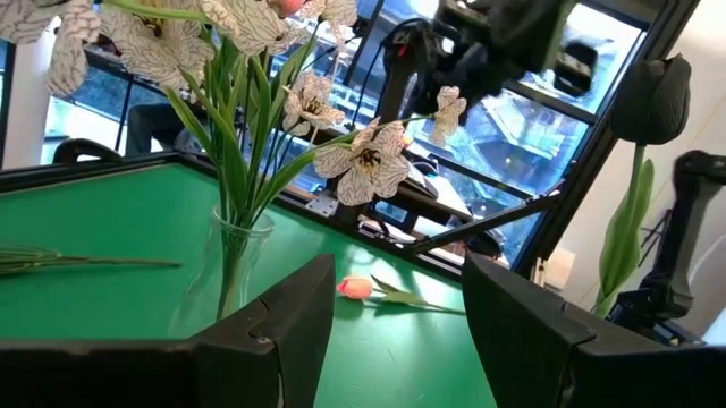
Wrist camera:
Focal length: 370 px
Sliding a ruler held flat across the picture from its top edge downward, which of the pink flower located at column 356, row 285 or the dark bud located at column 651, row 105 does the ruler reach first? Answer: the dark bud
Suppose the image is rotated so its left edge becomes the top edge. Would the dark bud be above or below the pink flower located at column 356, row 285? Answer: below
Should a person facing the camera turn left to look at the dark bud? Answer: yes
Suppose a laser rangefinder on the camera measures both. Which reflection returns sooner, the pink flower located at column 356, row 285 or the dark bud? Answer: the dark bud
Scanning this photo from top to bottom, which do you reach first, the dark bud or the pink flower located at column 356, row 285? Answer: the dark bud
